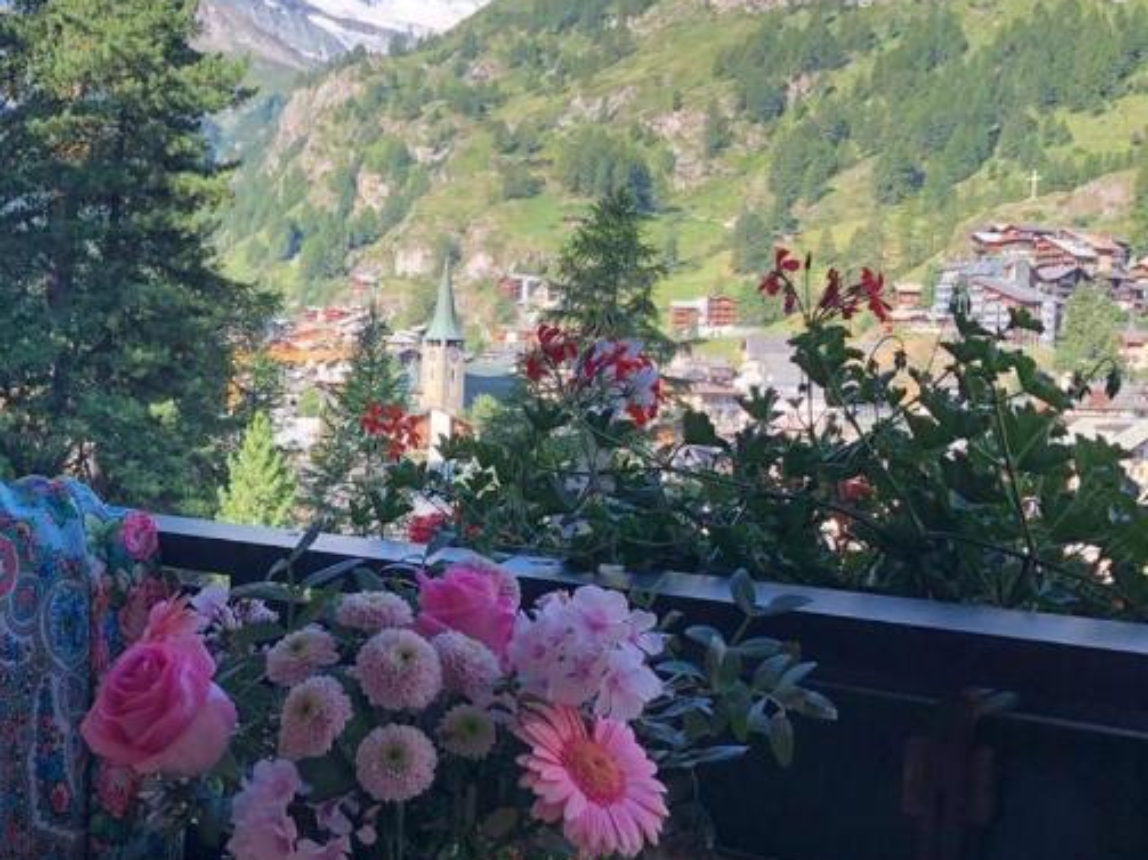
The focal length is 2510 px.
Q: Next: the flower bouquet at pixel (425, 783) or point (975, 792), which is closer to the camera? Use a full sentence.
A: Weighing the flower bouquet at pixel (425, 783) against point (975, 792) for camera distance, the nearer is the flower bouquet at pixel (425, 783).
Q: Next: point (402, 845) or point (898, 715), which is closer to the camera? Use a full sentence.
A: Weighing point (402, 845) against point (898, 715) for camera distance, the nearer is point (402, 845).
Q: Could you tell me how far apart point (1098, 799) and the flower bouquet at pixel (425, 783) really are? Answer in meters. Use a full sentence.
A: Point (1098, 799) and the flower bouquet at pixel (425, 783) are 0.60 m apart.
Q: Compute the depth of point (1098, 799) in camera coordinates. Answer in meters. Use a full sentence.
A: From the lens, point (1098, 799) is about 1.61 m away.
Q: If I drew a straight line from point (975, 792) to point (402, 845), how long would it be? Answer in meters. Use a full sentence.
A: From point (975, 792) to point (402, 845) it is 0.55 m.
